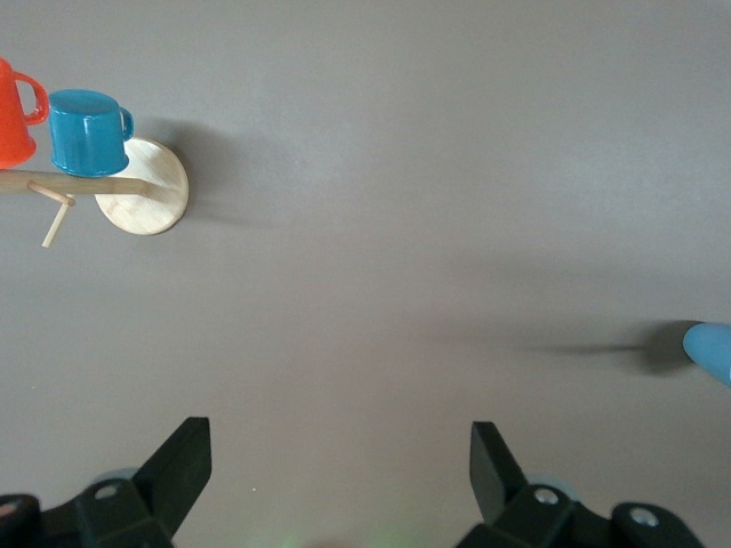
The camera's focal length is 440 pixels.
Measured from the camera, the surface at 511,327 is 62.4 cm away.
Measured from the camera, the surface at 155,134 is 59.8 cm away.
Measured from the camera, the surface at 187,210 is 61.5 cm away.
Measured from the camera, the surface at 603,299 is 61.1 cm away.
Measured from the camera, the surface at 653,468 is 65.2 cm away.
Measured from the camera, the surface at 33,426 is 68.8 cm away.
